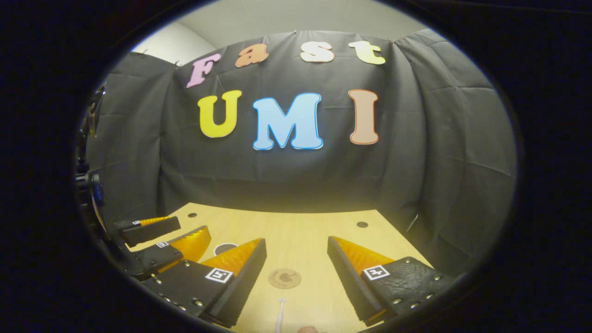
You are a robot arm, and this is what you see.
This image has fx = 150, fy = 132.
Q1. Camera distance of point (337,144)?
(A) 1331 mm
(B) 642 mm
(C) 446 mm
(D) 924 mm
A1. B

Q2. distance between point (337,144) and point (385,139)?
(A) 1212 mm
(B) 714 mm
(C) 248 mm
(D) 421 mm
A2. C

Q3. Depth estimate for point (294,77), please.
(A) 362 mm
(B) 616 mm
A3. B

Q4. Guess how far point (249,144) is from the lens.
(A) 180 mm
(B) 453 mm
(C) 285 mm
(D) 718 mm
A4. D

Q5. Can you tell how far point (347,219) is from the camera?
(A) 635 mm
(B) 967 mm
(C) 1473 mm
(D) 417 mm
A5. A

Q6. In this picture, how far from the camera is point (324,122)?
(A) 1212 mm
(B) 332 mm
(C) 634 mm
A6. C

